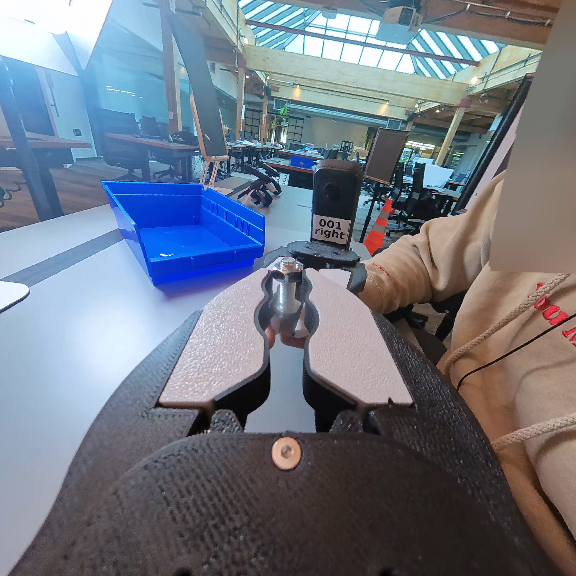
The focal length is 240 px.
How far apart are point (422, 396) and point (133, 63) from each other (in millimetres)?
6822

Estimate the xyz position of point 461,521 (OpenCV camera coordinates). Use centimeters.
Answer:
(3.0, 4.0, 4.1)

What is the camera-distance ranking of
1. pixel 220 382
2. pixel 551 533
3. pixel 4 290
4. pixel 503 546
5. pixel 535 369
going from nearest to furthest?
pixel 503 546 → pixel 220 382 → pixel 551 533 → pixel 535 369 → pixel 4 290

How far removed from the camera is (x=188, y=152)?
329.3cm

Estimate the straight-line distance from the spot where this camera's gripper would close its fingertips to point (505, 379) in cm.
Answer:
24.3

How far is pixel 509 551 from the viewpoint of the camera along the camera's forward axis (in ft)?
0.130

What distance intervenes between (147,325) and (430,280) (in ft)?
1.373

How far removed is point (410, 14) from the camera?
10.841 feet

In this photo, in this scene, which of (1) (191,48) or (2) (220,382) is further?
(1) (191,48)

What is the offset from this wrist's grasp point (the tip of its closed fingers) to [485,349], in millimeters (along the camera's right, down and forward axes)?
(207, 74, 108)

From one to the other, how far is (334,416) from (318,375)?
13mm

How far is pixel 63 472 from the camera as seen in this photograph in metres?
0.172

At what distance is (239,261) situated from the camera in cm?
44.7

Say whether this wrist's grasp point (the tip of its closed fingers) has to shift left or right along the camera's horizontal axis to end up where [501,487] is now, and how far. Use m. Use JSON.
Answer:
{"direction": "right", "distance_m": 0.043}

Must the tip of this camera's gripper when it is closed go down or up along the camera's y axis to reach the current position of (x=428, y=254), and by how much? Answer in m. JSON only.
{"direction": "up", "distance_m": 0.044}

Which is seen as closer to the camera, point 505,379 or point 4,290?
point 505,379

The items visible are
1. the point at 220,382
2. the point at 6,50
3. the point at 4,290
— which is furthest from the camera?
the point at 6,50

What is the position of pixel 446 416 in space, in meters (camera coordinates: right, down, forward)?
(0.040, 0.032, 0.061)

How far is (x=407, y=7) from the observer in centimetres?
325.5

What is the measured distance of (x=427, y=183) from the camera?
13.463 feet

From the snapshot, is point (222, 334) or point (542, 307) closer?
point (222, 334)

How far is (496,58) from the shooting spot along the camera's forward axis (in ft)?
15.835

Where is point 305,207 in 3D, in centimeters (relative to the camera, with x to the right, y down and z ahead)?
(8.8, -40.7, 122.7)

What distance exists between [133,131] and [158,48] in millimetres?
2727

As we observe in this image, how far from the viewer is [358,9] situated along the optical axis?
3.700 m

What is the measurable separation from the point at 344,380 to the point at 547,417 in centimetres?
23.9

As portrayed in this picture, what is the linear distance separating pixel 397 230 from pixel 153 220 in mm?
3692
